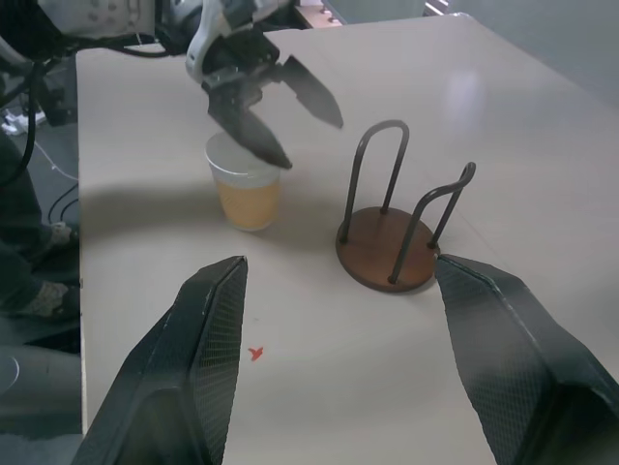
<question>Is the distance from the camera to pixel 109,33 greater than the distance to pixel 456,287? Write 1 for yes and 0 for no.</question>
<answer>1</answer>
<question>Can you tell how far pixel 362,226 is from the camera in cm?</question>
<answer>39.3 cm.</answer>
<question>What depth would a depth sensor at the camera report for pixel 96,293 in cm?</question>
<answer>33.7 cm.</answer>
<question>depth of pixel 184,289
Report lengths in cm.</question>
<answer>7.7 cm.</answer>
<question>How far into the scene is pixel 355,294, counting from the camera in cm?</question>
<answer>34.7 cm.</answer>
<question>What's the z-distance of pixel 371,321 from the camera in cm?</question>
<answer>33.0 cm.</answer>
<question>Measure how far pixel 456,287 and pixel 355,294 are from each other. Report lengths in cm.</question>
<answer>26.2 cm.</answer>
